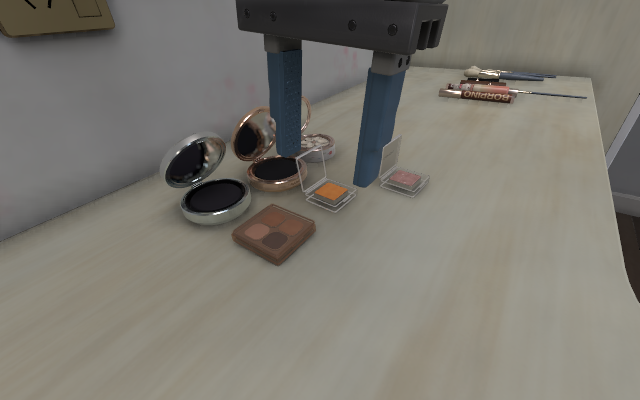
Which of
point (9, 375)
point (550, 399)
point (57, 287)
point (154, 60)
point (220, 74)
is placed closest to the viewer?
point (550, 399)

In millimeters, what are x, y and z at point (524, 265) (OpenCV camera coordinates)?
(157, 50, 221)

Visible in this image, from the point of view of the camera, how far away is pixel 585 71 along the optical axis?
0.677 metres

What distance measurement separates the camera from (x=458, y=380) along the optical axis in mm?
157

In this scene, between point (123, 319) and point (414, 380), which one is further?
point (123, 319)

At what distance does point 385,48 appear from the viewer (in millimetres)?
133

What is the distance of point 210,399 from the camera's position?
155 millimetres

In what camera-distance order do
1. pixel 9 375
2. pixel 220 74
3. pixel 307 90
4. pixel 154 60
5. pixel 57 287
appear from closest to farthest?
pixel 9 375, pixel 57 287, pixel 154 60, pixel 220 74, pixel 307 90

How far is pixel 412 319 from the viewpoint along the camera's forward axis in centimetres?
18.8

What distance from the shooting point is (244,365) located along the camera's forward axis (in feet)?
0.555

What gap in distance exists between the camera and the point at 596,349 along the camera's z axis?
167 millimetres

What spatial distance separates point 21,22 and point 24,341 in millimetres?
251

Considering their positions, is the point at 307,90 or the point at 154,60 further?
the point at 307,90

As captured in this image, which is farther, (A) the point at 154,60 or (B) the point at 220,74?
(B) the point at 220,74

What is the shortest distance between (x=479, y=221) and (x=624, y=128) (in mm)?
739

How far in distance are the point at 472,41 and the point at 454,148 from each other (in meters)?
0.565

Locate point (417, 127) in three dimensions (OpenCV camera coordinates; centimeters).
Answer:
(15.8, -11.7, 46.7)

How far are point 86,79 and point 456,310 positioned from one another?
1.290ft

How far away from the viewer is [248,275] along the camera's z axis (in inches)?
8.89

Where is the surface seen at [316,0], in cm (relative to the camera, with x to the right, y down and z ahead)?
(-0.2, -9.8, 14.2)

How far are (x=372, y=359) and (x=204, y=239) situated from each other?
176 mm

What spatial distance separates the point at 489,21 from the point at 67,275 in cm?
96.0

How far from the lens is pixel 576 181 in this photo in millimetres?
314
